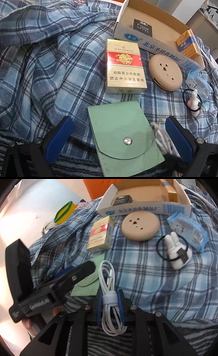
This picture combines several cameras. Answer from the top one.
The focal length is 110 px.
Let me know the depth of the tissue packet seen at (197, 86). Use centimetres. Number only. 19.3
Find the real distance, not the image one, between the tissue packet seen at (197, 86) and the green snap-flap felt pouch seen at (121, 141). Use centimetres. Number only. 21.6
Which one is farther, camera-wise: the green snap-flap felt pouch seen at (121, 141) or the plaid cloth seen at (47, 49)? plaid cloth
Please identify which of pixel (177, 2) and pixel (124, 90) is nearest the camera. pixel (124, 90)
What's the depth to pixel (76, 37)? Use centimetres. Number only. 18.6
